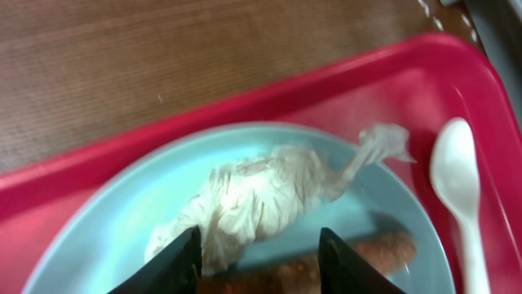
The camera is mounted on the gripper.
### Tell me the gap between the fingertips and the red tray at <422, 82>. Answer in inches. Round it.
approx. 5 inches

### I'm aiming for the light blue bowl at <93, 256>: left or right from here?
left

